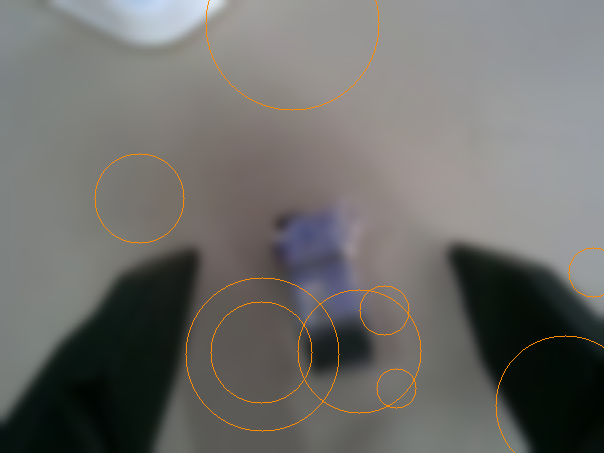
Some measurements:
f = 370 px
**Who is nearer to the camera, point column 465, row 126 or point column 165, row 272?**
point column 165, row 272

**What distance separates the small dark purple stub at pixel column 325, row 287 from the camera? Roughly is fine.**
about 9 cm

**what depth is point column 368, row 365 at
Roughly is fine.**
about 10 cm

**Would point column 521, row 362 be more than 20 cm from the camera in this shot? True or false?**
false

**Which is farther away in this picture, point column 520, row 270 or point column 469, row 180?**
point column 469, row 180

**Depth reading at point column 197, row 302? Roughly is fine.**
about 10 cm

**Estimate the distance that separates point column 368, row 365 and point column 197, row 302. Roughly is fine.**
about 5 cm

